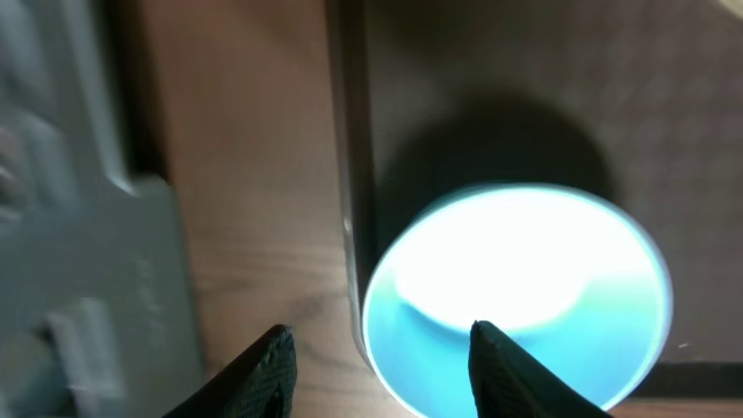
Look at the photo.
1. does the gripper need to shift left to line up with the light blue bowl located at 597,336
Nope.
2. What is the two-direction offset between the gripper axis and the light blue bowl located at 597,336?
Right: 4 inches; down: 2 inches.
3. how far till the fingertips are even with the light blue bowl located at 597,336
2 inches.
